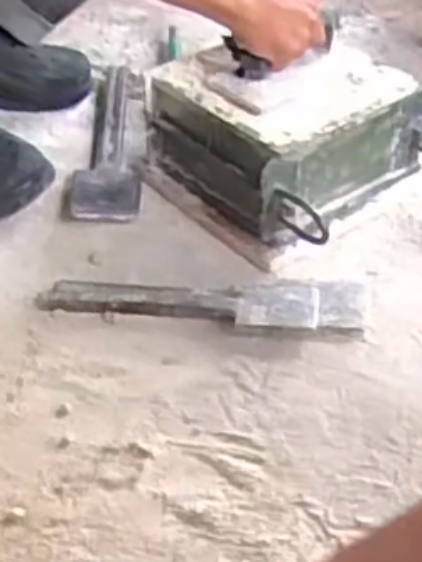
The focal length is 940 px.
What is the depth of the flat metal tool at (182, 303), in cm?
94.3
